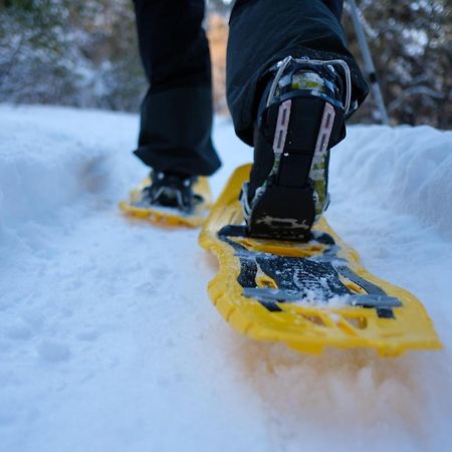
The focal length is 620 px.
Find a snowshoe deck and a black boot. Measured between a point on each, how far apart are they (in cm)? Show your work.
Snowshoe deck: pixel (306, 289), depth: about 68.3 cm
Black boot: pixel (295, 147), depth: about 74.0 cm
Difference across the image: about 16.6 cm
Depth difference = 74.0 - 68.3 = 5.7 cm
Distance = sqrt(difference across the image^2 + depth difference^2) = sqrt(16.6^2 + 5.7^2) = 17.6 cm
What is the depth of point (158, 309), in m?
0.740
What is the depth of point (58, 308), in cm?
72.2
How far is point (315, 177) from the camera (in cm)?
77.9
